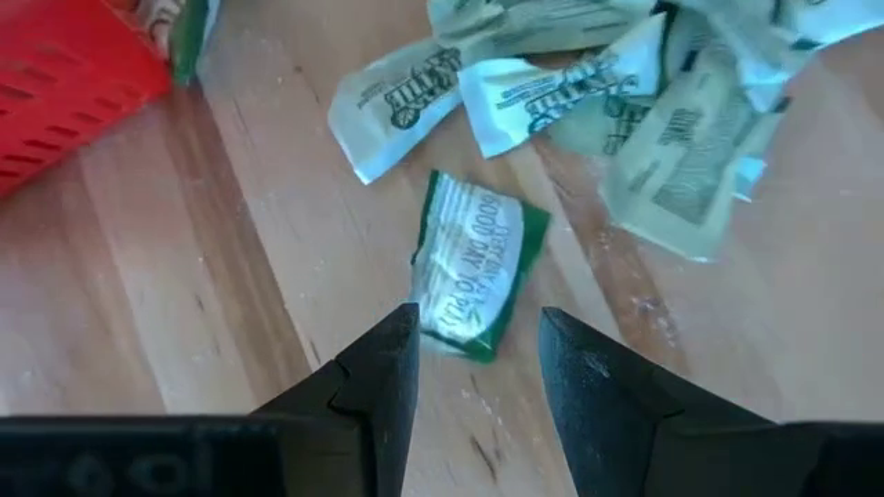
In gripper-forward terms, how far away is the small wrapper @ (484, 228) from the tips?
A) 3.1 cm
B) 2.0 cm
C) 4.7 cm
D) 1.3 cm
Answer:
A
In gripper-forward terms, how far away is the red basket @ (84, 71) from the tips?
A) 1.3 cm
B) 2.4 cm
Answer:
B
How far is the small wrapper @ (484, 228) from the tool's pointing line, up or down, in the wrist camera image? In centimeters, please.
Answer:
1.7 cm up
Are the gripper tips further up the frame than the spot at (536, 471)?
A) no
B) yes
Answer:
B
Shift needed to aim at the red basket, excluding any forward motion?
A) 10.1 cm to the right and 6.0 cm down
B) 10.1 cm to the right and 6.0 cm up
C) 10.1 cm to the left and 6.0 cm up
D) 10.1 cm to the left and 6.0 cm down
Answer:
C
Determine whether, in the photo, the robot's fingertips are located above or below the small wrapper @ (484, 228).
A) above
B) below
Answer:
B
